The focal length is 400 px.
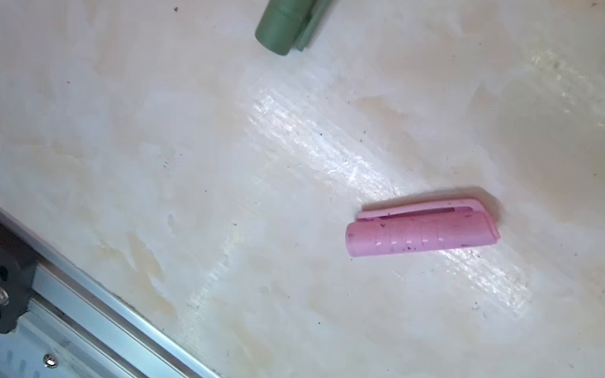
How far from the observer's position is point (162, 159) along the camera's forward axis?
0.196m

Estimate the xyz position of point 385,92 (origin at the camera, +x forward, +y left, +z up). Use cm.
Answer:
(14.1, -3.1, 3.3)

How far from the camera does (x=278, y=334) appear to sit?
0.204m

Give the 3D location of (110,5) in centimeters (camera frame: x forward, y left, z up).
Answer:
(17.9, 7.6, 7.1)

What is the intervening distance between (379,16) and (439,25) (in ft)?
0.068

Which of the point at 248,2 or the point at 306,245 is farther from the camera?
the point at 306,245

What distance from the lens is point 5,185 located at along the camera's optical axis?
0.247 metres

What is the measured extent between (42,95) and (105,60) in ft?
0.147

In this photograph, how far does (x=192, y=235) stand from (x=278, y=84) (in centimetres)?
8.7

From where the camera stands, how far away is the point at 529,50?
0.383 feet

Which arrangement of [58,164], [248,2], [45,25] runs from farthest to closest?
[58,164]
[45,25]
[248,2]

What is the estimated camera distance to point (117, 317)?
25.3 centimetres

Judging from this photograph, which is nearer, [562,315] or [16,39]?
[562,315]

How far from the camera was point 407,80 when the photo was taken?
0.447ft

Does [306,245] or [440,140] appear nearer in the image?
[440,140]

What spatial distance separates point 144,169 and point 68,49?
0.057 meters

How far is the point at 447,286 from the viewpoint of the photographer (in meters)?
0.156

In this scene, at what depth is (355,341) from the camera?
186mm

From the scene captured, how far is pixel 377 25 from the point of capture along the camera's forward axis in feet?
0.443

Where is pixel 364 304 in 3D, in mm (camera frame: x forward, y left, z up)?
(177, -29, -49)

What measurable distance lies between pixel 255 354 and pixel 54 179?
0.134 metres

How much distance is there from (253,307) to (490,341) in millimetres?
113

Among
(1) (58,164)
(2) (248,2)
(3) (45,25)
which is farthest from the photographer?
(1) (58,164)
